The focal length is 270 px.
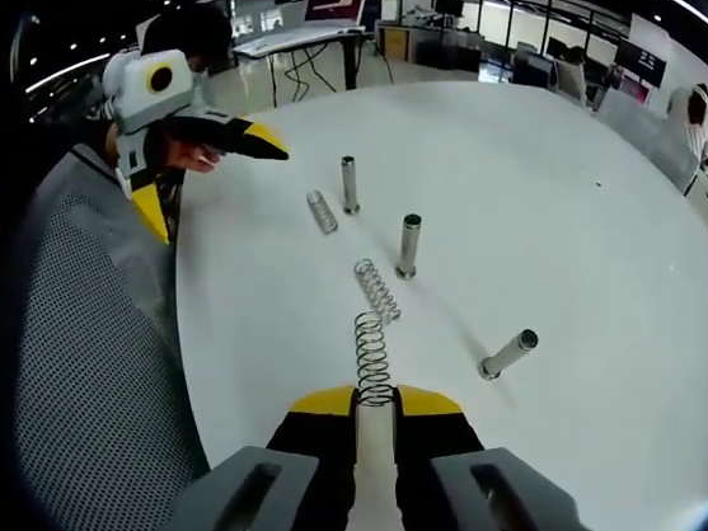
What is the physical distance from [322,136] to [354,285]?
0.891 ft

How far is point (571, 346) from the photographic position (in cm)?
15.7

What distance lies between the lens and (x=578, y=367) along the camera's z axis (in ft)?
0.476

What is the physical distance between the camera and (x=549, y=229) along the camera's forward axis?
0.236m

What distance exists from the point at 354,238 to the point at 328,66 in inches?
142.59

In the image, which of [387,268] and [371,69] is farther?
[371,69]

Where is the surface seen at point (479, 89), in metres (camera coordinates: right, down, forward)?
(0.335, -0.484, 0.559)

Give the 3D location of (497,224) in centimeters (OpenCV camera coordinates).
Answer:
(14.4, -4.3, 24.2)

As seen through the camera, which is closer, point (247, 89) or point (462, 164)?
point (462, 164)

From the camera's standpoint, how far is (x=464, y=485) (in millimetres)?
40

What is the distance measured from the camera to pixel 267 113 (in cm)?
47.1

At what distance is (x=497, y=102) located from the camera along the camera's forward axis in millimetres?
496

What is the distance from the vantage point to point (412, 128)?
1.246 ft

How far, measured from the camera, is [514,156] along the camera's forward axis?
1.080ft

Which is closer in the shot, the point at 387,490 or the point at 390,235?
the point at 387,490

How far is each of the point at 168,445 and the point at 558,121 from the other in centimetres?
90.6

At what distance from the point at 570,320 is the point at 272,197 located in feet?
1.058

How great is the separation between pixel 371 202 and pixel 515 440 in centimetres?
24.6

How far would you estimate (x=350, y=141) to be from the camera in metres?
0.356

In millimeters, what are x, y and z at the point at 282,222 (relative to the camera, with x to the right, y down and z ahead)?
(-71, -42, 259)

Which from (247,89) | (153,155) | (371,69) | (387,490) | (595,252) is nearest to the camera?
(387,490)

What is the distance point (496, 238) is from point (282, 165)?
27.1 cm

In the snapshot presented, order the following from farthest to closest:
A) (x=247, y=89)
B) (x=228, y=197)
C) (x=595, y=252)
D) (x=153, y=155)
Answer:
(x=247, y=89)
(x=228, y=197)
(x=595, y=252)
(x=153, y=155)
